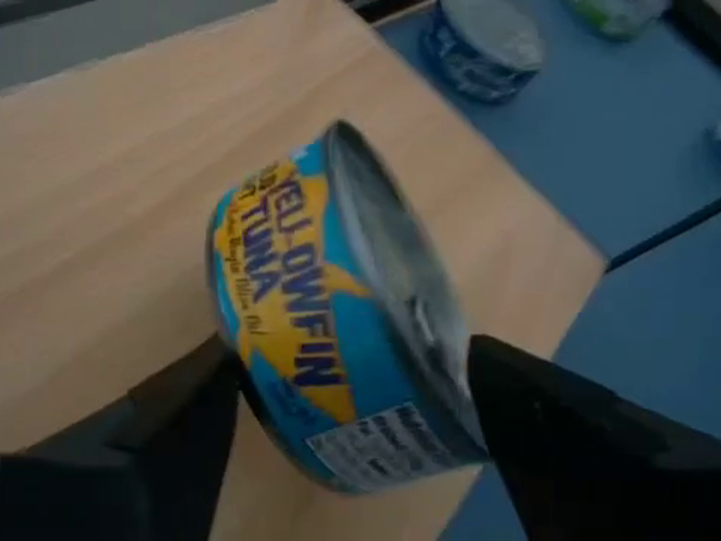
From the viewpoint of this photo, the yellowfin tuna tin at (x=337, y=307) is 3 inches away.
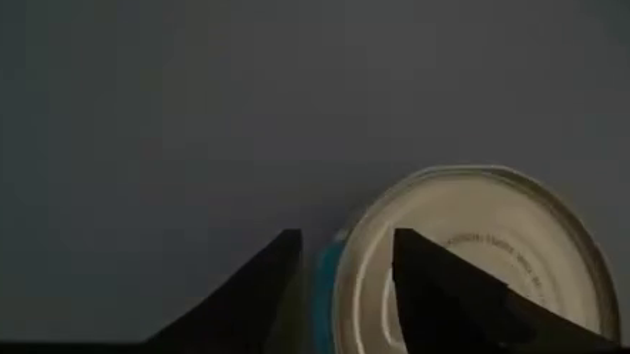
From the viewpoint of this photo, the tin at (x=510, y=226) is 5 inches away.
